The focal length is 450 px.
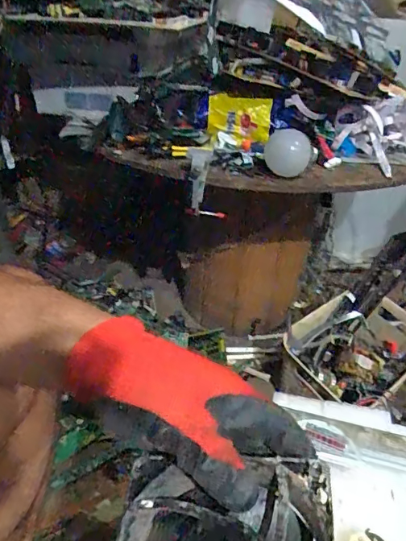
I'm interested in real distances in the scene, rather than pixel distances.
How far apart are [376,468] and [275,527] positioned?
0.257m

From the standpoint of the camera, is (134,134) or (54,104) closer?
(134,134)

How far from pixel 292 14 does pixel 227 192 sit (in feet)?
1.284

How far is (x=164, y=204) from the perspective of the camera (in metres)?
0.959

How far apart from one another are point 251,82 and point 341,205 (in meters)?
0.989

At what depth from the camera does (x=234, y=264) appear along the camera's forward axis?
3.020 ft

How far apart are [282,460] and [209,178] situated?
43.2 cm

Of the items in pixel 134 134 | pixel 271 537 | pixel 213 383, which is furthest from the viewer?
pixel 134 134

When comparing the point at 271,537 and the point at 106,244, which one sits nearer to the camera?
the point at 271,537

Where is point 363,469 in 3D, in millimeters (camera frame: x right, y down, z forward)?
(162, 200, 451)

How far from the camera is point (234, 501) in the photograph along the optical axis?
10.06 inches

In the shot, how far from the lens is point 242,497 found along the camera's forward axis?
0.837ft

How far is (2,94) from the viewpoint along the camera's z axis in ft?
3.081

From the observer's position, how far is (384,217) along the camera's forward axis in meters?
1.478

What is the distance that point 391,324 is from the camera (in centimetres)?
92.2

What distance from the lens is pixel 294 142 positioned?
590 mm

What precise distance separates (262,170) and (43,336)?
1.344 ft

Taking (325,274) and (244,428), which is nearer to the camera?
(244,428)

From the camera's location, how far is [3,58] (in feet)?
2.777

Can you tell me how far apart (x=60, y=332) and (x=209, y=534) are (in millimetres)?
146

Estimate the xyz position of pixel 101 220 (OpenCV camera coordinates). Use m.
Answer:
(-0.259, -0.128, 1.168)

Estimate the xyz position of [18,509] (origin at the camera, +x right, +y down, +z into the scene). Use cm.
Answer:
(-17.0, 22.2, 44.1)

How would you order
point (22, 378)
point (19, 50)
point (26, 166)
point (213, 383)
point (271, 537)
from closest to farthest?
point (271, 537) < point (213, 383) < point (22, 378) < point (19, 50) < point (26, 166)
